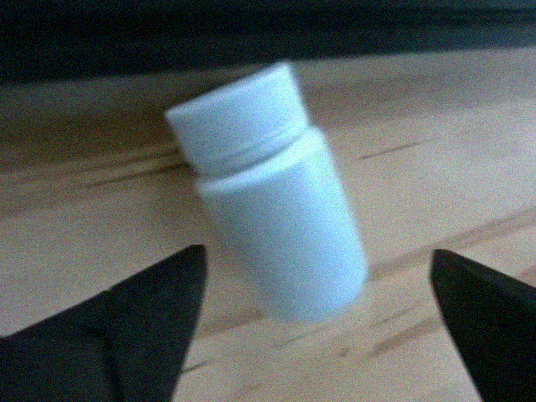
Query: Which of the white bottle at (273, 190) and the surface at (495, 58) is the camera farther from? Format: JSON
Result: {"value": "surface at (495, 58)"}
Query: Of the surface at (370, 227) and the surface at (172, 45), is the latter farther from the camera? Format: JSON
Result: {"value": false}
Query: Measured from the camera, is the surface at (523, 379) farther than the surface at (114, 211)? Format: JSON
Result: {"value": false}
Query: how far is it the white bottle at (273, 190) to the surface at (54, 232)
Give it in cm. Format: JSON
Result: {"value_cm": 6.8}
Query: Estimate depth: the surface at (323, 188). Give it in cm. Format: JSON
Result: {"value_cm": 9.9}
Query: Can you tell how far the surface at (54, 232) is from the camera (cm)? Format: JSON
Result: {"value_cm": 11.2}
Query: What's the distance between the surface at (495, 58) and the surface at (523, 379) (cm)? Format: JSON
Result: {"value_cm": 14.0}
